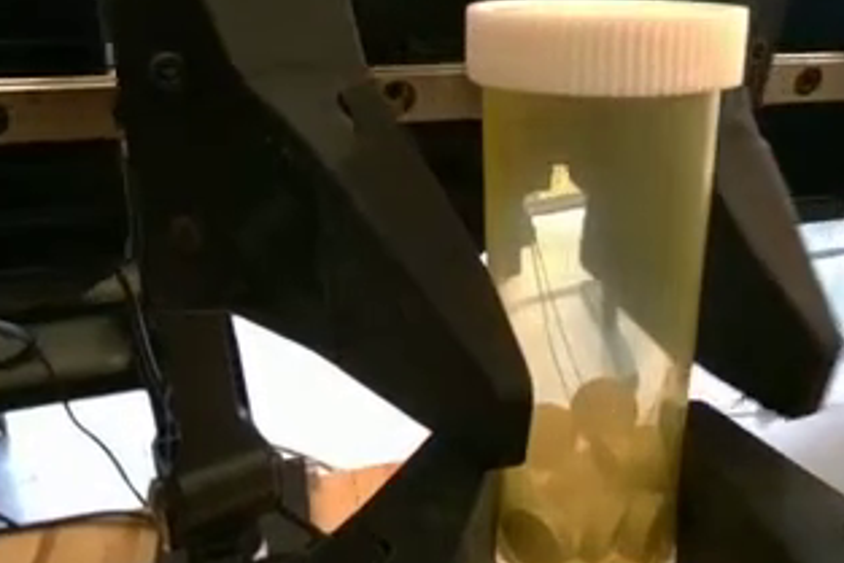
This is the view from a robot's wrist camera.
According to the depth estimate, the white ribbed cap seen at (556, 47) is 76 mm from the camera.
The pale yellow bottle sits 75 mm from the camera.
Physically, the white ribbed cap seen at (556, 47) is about 25 mm in length.
